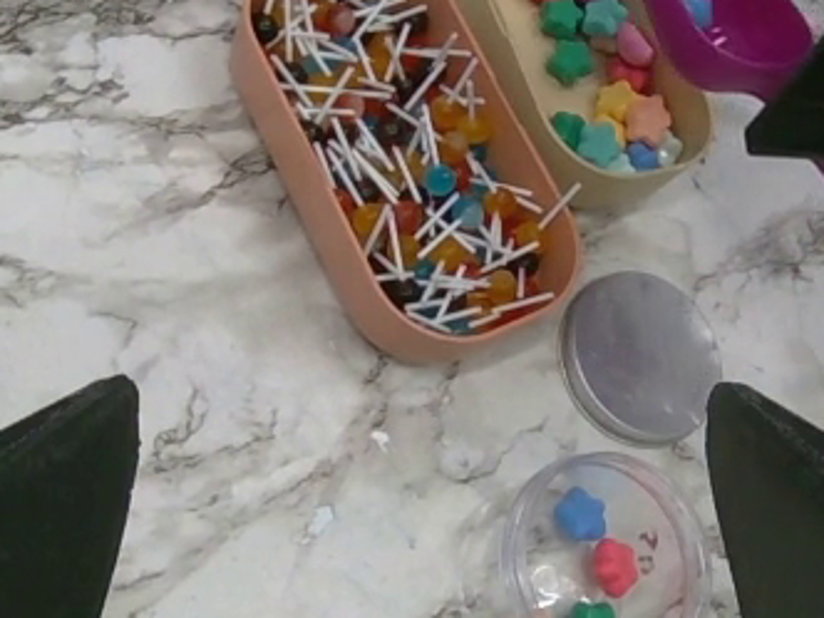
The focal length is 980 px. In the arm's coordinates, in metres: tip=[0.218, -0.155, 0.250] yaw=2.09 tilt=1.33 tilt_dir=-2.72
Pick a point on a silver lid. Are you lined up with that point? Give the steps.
Silver lid: at (641, 358)
Going straight down, the gripper lands at: (194, 598)
Offset right in the picture ≈ 0.191 m
Offset up in the picture ≈ 0.116 m
Picture right, in the arm's axes = (cos(yaw), sin(yaw)) = (cos(2.09), sin(2.09)) = (-0.496, 0.868)
Picture up, in the arm's axes = (-sin(yaw), cos(yaw)) = (-0.868, -0.496)
Move = offset right · picture right + offset up · picture up = 0.191 · (-0.496, 0.868) + 0.116 · (-0.868, -0.496) = (-0.195, 0.108) m
Target = tip + move = (0.218, -0.155) + (-0.195, 0.108) = (0.023, -0.047) m
Distance to move = √((-0.195)² + 0.108²) = 0.223 m
Lined up (within 0.02 m)? 0.223 ≥ 0.02, so no
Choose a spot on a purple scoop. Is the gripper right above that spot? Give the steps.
Purple scoop: at (758, 40)
Going straight down, the gripper lands at: (194, 598)
Offset right in the picture ≈ 0.198 m
Offset up in the picture ≈ 0.230 m
Picture right, in the arm's axes = (cos(yaw), sin(yaw)) = (cos(2.09), sin(2.09)) = (-0.496, 0.868)
Picture up, in the arm's axes = (-sin(yaw), cos(yaw)) = (-0.868, -0.496)
Move = offset right · picture right + offset up · picture up = 0.198 · (-0.496, 0.868) + 0.230 · (-0.868, -0.496) = (-0.298, 0.058) m
Target = tip + move = (0.218, -0.155) + (-0.298, 0.058) = (-0.080, -0.097) m
Distance to move = √((-0.298)² + 0.058²) = 0.304 m
Lined up (within 0.02 m)? 0.304 ≥ 0.02, so no
